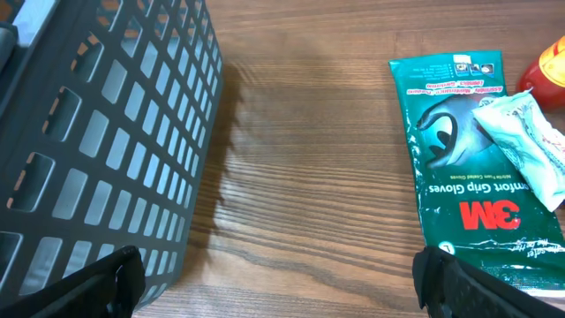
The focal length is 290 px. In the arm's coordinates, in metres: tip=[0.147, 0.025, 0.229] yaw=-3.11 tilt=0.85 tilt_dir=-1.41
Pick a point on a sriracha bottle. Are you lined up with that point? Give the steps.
Sriracha bottle: pixel (542, 79)
Where the gripper would land if lowered straight down: (312, 271)
Offset right in the picture ≈ 0.269 m
Offset up in the picture ≈ 0.205 m
Picture right, in the arm's axes = (cos(yaw), sin(yaw)) = (cos(-3.11), sin(-3.11)) = (-1.000, -0.032)
Picture up, in the arm's axes = (-sin(yaw), cos(yaw)) = (0.032, -1.000)
Move = offset right * picture right + offset up * picture up = 0.269 * (-1.000, -0.032) + 0.205 * (0.032, -1.000) = (-0.262, -0.214) m
New position = tip + move = (0.147, 0.025) + (-0.262, -0.214) = (-0.115, -0.189) m
Distance to move = sqrt((-0.262)^2 + (-0.214)^2) = 0.338 m
Lined up (within 0.02 m)? 0.338 >= 0.02, so no
